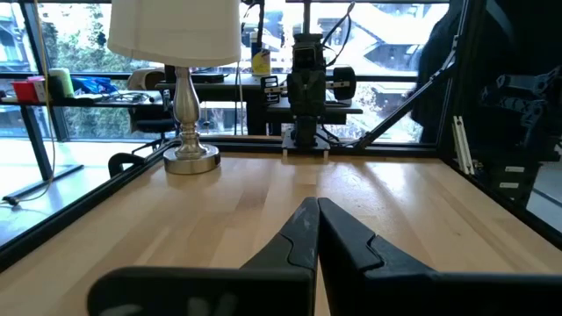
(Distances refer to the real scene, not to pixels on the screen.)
point 497,259 ↔ point 64,182 distance	3362 millimeters
more distant: point 497,259 or point 371,238	point 497,259
nearer to lens (point 256,189 / point 64,182)	point 256,189
point 516,114 vs point 72,161 farther	point 72,161
estimated 3D distance, point 72,161 to point 256,189	3594 millimeters
point 377,99 z distance from camera	3328 millimeters
